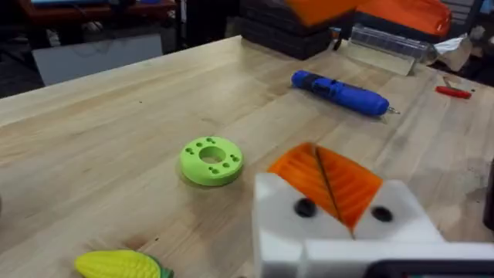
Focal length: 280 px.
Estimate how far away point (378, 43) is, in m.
0.773
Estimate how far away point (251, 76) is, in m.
0.668
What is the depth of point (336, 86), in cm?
58.4
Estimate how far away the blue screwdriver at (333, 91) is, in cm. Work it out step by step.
True size ≈ 24.2 cm
Endpoints: (291, 77), (399, 113)
Apparent size = √((399 − 291)² + (113 − 77)²) = 114 px
Depth = focal length × true size / apparent size = 280 × 24.2 / 114 = 59.4 cm
